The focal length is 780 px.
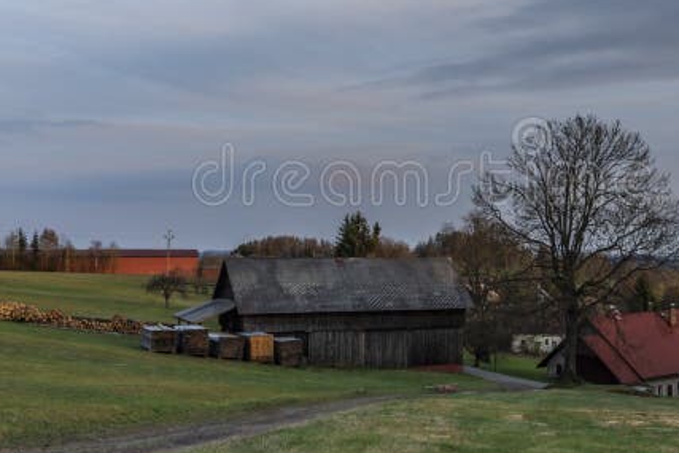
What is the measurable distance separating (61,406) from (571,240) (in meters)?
26.0

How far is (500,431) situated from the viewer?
18.3 m

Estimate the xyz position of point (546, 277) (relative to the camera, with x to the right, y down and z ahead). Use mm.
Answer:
(11002, 2725, 40947)

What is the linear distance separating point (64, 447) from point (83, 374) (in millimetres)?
13676

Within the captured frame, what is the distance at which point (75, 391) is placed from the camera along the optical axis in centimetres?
2595

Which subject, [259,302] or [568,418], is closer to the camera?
[568,418]

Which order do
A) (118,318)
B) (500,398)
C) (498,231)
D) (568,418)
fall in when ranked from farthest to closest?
(118,318) → (498,231) → (500,398) → (568,418)

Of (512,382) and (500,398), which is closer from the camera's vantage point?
(500,398)

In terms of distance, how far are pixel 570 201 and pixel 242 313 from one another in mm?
20848

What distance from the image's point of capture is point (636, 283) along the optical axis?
47441mm

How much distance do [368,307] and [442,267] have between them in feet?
23.9

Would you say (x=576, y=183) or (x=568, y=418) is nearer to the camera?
(x=568, y=418)

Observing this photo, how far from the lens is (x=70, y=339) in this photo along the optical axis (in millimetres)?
45840

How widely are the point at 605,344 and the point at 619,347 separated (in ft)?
3.95

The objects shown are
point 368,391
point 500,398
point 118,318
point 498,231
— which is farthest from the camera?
point 118,318

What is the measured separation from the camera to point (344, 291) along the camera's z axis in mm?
50714

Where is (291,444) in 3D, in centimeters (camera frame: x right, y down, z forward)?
(-89, 433, 1630)

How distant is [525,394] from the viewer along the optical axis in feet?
101

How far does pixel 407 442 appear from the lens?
16.2 metres

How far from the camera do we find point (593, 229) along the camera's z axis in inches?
1545

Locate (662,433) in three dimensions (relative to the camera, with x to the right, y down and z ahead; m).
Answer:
(7.55, 4.84, 17.99)

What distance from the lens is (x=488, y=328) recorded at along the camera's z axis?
2128 inches

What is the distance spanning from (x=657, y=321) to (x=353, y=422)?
172 ft
